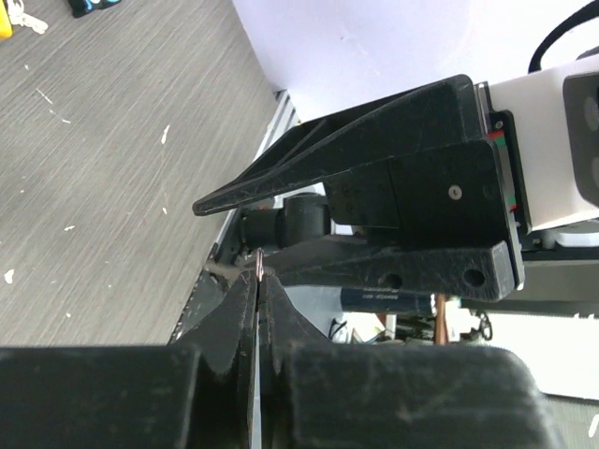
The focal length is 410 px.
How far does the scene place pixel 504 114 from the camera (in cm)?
15.3

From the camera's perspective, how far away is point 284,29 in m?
0.663

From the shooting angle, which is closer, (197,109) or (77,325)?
(77,325)

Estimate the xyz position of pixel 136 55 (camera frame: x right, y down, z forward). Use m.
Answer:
(-0.178, -0.184, 0.425)

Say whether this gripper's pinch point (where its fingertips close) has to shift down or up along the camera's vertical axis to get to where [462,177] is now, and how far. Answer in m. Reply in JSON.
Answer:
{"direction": "up", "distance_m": 0.037}

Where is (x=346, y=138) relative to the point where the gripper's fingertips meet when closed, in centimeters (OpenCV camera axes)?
(3.6, -5.3, 1.5)

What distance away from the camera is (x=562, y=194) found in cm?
15.9

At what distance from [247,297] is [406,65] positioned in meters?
0.656

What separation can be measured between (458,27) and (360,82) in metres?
0.168

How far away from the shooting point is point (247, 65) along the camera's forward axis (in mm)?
645

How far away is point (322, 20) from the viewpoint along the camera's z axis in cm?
64.0

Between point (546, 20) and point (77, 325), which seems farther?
point (546, 20)

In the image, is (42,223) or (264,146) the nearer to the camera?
(42,223)

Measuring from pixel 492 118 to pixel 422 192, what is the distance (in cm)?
3.9

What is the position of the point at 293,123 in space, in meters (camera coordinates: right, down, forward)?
(-0.014, -0.194, 0.783)

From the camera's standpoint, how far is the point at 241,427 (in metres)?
0.062

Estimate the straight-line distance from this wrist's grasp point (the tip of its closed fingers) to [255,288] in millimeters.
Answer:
31

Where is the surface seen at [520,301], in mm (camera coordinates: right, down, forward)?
(2139, 753, 4125)

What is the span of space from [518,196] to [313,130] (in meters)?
0.095

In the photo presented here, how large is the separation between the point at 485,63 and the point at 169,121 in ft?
1.591

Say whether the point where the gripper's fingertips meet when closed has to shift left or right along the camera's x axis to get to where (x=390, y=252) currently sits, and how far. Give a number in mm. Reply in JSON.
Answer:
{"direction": "right", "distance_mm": 55}

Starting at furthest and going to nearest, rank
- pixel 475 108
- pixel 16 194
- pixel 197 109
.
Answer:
pixel 197 109, pixel 16 194, pixel 475 108

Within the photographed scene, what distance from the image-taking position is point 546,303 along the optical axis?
407.1 centimetres

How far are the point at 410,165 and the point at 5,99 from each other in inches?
12.21

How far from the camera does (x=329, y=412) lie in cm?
3.1

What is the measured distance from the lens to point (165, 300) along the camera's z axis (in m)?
0.448

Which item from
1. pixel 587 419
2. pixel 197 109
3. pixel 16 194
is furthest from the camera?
pixel 587 419
